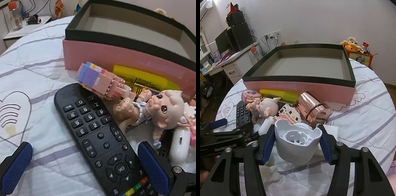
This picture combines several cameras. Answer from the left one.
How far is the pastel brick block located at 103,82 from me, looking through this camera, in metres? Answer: 0.110
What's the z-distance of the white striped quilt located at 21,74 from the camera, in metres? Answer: 0.149
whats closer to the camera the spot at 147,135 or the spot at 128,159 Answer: spot at 128,159
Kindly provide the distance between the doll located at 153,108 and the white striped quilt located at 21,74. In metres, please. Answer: 0.166
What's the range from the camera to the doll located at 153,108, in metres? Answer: 0.106
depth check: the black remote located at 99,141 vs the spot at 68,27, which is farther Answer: spot at 68,27
